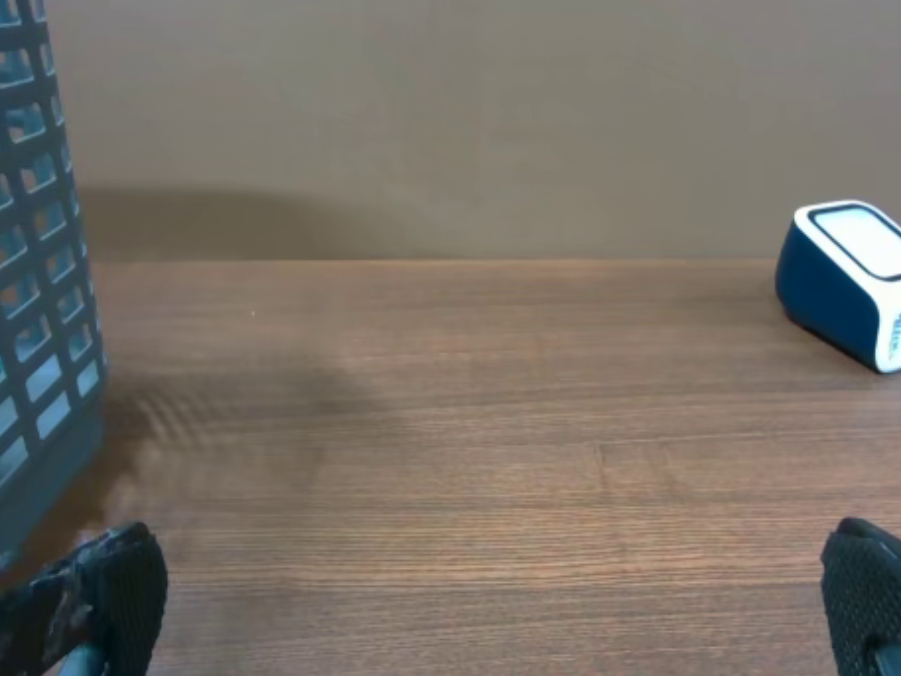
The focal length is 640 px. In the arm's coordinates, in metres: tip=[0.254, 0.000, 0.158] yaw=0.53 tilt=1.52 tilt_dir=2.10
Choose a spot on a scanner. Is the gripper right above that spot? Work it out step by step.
Scanner: at (868, 286)
Spot straight below the gripper: below the image
Offset right in the image ≈ 0.254 m
Offset up in the image ≈ 0.329 m
Image right, in the arm's axes = (cos(yaw), sin(yaw)) = (cos(0.53), sin(0.53)) = (0.863, 0.506)
Image up, in the arm's axes = (-sin(yaw), cos(yaw)) = (-0.506, 0.863)
Move = offset right · image right + offset up · image up = 0.254 · (0.863, 0.506) + 0.329 · (-0.506, 0.863) = (0.053, 0.412) m
Goal = tip + move = (0.254, 0.000) + (0.053, 0.412) = (0.307, 0.412) m
Length of the move = √(0.053² + 0.412²) = 0.415 m
Lined up (within 0.02 m)? 0.415 ≥ 0.02, so no
